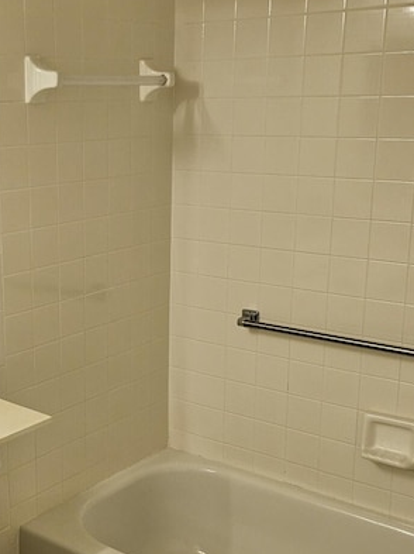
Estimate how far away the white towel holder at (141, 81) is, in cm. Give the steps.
Edge pixels: (22, 80), (175, 80)
Actual size ≈ 38.4 cm
Size in the image = 175 − 22 = 153 px
Focal length ≈ 840 px
Depth = focal length × actual size / size in the image = 840 × 38.4 / 153 = 210.8 cm
